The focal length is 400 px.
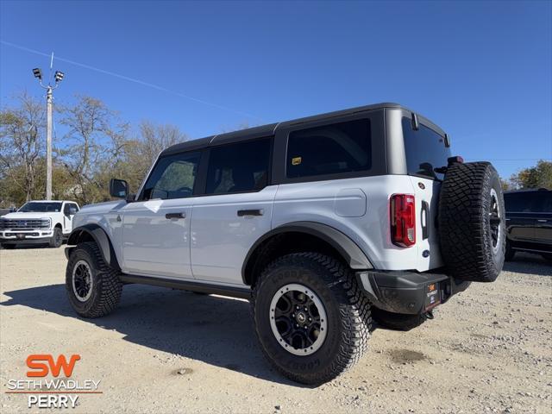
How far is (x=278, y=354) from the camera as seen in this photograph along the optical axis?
321 cm

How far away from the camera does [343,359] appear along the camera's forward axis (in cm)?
291

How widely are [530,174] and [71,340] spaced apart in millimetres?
48011

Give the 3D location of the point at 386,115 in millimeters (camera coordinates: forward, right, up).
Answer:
(3049, 843, 698)

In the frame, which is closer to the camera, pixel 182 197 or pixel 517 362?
pixel 517 362

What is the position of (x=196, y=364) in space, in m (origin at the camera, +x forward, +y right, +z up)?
(3.61, -0.72, -1.42)

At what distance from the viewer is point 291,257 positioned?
3.24 m

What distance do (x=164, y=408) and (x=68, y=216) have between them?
51.5 ft

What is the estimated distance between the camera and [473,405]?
8.95 feet

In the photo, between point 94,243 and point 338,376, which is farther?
point 94,243

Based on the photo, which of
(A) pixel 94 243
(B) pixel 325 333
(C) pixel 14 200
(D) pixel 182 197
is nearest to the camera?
(B) pixel 325 333

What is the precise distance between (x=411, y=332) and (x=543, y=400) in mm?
1637

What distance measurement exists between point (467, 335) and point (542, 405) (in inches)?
60.2

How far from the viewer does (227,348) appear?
402 cm

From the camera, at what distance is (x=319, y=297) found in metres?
3.03

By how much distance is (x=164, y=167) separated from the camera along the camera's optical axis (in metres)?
4.79

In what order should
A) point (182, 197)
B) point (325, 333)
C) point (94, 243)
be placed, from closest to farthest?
point (325, 333), point (182, 197), point (94, 243)

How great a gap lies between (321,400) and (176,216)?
7.52 feet

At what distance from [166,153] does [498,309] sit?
15.7ft

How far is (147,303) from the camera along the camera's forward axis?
20.1 ft

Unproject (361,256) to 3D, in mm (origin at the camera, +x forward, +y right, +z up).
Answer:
(2914, 624, -360)

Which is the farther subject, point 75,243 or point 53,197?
point 53,197

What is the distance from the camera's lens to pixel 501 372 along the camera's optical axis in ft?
10.8
